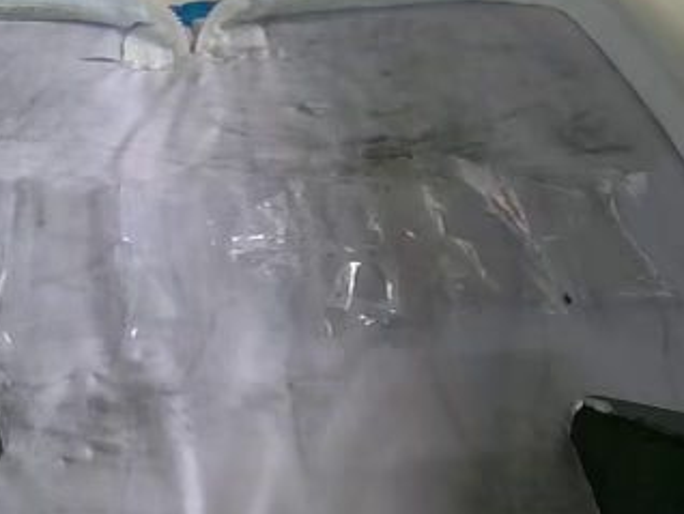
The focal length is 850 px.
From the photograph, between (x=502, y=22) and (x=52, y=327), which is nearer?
(x=52, y=327)

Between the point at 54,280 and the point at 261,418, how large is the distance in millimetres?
36

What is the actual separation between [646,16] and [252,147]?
9.2 centimetres

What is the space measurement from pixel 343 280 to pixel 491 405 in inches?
1.04

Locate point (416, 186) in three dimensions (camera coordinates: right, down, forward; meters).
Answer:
(0.011, -0.011, 0.137)

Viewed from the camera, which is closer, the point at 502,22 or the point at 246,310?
the point at 246,310

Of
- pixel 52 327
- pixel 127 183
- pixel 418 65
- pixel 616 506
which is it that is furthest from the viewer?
pixel 418 65

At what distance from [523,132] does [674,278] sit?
3.7cm

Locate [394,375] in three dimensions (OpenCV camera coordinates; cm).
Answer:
(0.6, 1.5, 11.0)

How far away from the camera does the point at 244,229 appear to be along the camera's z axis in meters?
0.126

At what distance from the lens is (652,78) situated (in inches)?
6.57

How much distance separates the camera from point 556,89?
0.530 feet

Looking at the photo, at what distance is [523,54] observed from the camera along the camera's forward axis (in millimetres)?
170

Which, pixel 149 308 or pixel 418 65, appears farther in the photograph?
pixel 418 65

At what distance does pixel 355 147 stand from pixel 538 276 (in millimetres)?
39

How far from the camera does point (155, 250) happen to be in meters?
0.121

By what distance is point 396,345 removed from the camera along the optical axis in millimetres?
113

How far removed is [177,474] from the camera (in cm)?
9.7

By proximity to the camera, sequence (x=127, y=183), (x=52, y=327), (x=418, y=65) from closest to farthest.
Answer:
(x=52, y=327) → (x=127, y=183) → (x=418, y=65)

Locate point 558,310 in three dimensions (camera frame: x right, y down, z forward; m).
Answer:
(0.028, 0.008, 0.119)

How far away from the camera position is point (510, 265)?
0.124m

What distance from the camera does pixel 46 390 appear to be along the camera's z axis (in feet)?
0.336
